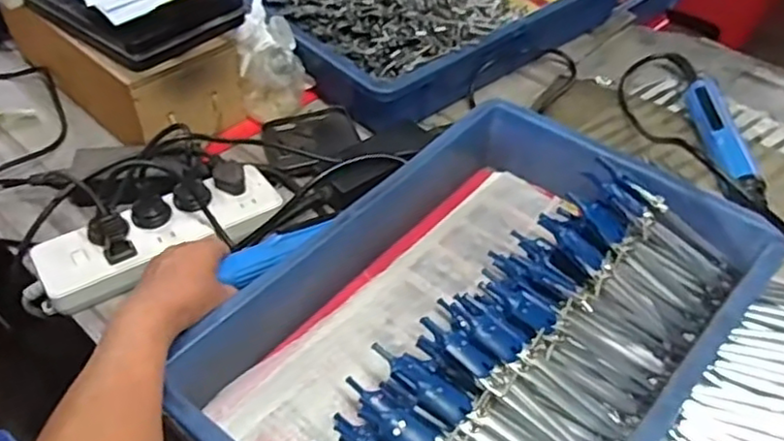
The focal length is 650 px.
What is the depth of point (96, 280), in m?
0.584
